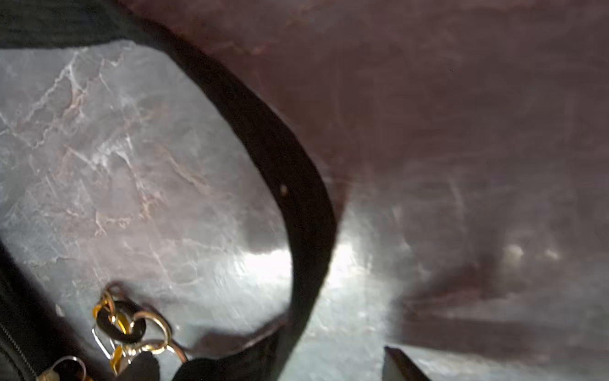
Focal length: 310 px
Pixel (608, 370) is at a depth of 9.1 cm.
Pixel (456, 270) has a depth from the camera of 9.2 cm.
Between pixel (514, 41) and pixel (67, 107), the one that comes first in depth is pixel (514, 41).
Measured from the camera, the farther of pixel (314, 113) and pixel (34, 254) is pixel (34, 254).
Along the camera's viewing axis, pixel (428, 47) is 7.6 cm out.
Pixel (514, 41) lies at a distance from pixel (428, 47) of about 1.6 cm.
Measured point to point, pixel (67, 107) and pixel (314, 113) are 10.0 cm apart.
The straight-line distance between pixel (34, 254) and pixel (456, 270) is 20.0 cm.
